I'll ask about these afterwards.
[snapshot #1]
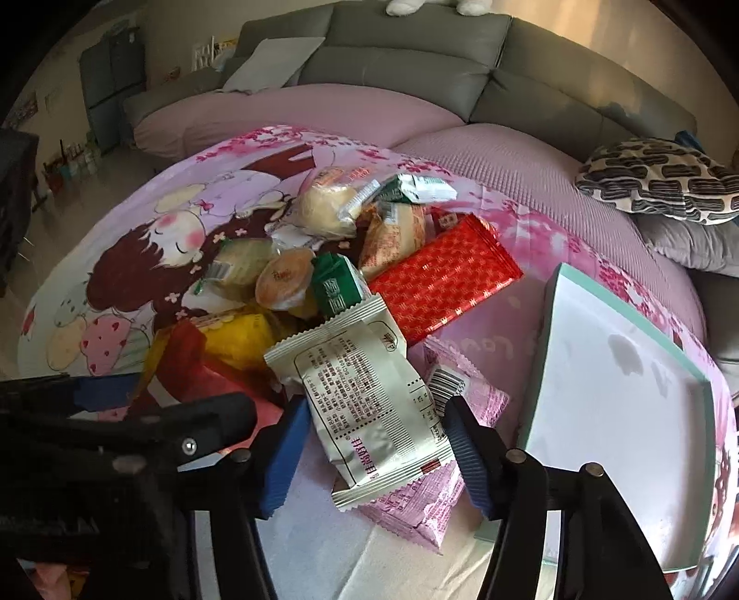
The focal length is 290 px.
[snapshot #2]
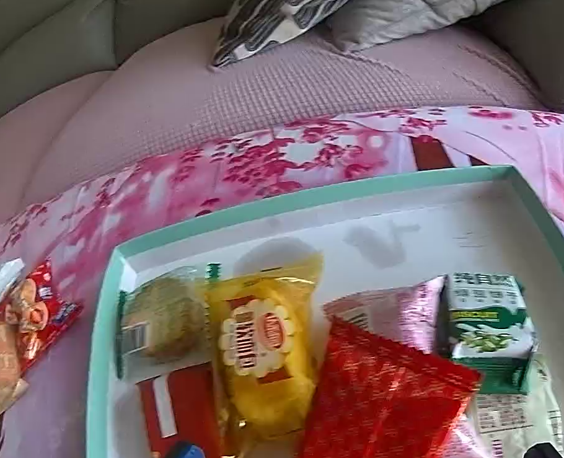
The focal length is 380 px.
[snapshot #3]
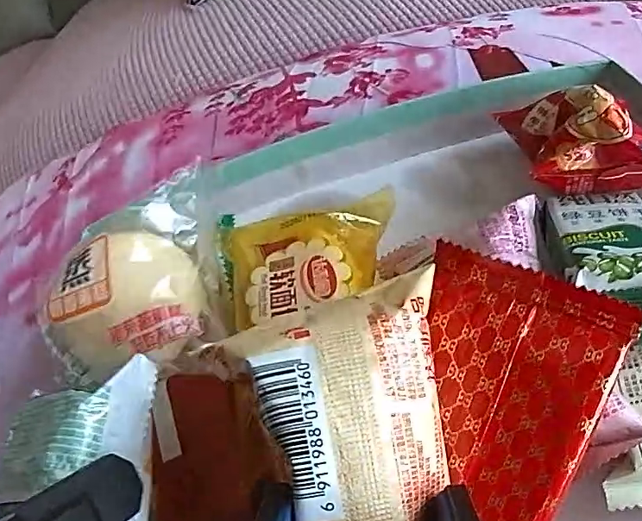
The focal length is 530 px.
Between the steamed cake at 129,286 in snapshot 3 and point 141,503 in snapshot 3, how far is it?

roughly 0.067 m

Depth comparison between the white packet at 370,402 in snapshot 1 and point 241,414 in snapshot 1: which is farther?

the white packet at 370,402 in snapshot 1

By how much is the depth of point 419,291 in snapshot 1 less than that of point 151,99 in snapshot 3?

0.226 m

